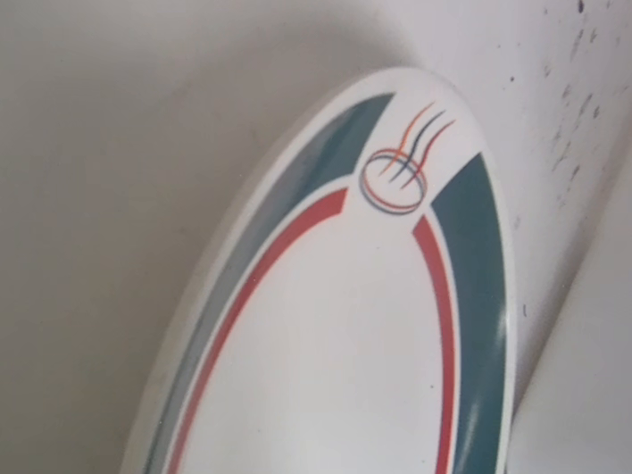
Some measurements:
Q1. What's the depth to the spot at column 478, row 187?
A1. Approximately 19.7 centimeters.

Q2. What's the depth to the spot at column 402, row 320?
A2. Approximately 17.9 centimeters.

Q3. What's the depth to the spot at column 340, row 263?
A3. Approximately 15.2 centimeters.

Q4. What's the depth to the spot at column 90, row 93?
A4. Approximately 9.8 centimeters.

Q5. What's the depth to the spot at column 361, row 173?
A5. Approximately 15.1 centimeters.

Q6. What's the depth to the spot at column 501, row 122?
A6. Approximately 23.1 centimeters.

